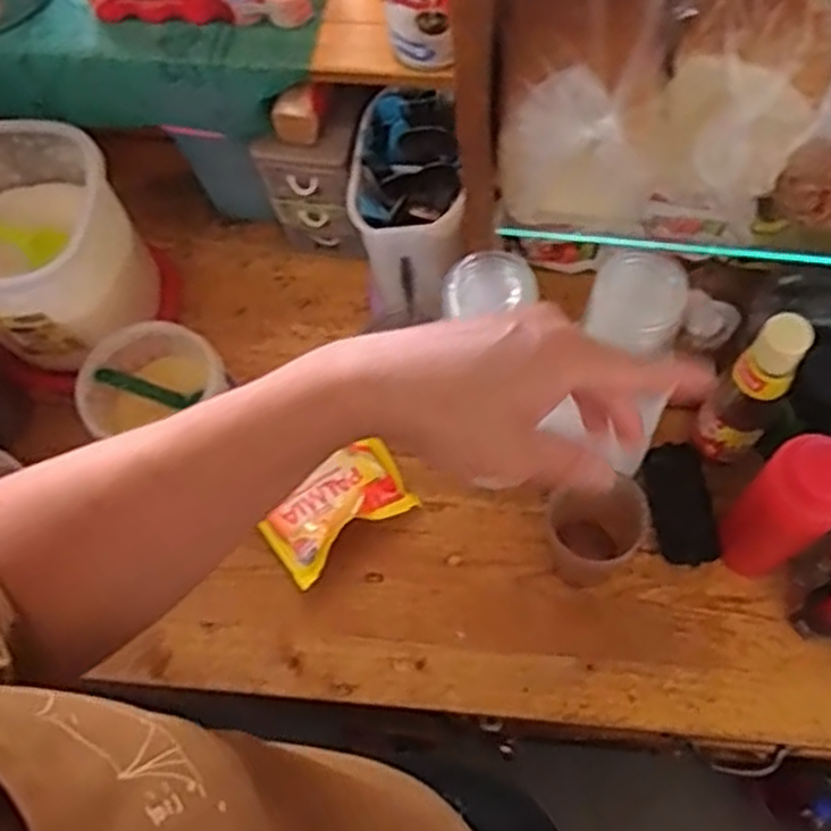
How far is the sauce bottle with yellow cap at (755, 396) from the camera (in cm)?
65.8
